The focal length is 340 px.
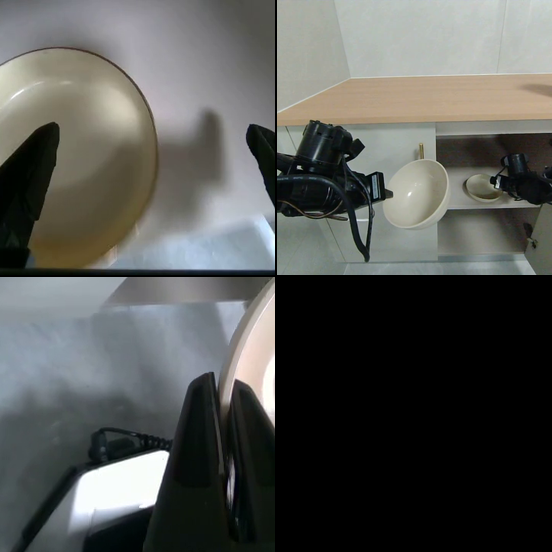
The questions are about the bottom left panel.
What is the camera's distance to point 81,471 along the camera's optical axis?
529 millimetres

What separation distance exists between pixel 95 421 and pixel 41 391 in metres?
0.129

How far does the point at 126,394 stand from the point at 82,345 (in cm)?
14.5

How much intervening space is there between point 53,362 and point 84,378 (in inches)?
2.77

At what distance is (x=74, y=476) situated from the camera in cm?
53.2

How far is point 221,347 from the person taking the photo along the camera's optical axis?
859 mm

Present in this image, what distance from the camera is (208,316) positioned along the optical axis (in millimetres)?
837

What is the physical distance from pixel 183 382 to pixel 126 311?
22.1 centimetres

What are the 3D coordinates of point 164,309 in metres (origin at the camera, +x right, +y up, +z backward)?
(0.068, 0.254, -0.796)

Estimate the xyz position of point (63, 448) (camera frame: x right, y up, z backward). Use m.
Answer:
(-0.153, -0.071, -0.754)

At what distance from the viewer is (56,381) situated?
2.414ft

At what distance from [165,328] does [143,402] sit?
186 millimetres

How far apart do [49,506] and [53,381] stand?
29.2cm

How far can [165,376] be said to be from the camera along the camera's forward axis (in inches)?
32.17

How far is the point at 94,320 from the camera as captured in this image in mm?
747

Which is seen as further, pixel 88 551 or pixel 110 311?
pixel 110 311

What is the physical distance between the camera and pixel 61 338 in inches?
28.67

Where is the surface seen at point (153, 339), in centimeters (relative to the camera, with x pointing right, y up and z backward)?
(4.1, 18.1, -79.8)

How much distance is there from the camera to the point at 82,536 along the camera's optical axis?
53.4 centimetres

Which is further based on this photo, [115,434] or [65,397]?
[65,397]

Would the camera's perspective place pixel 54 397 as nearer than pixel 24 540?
No
